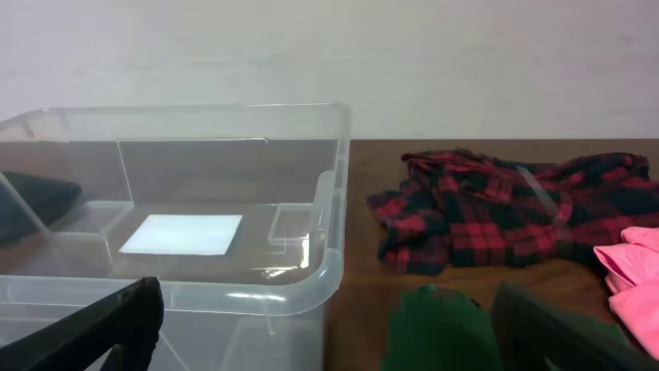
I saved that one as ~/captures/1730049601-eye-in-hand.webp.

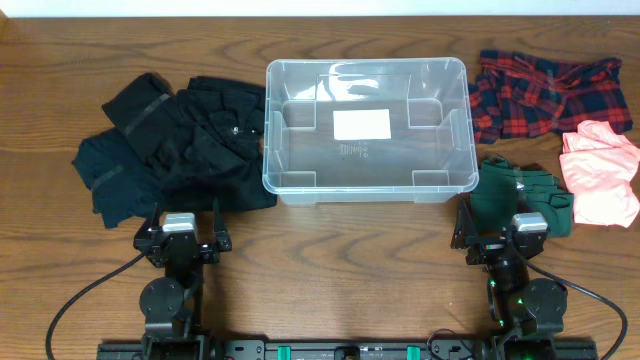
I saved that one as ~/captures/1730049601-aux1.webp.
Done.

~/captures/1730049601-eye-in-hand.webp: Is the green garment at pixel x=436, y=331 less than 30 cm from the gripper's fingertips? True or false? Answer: true
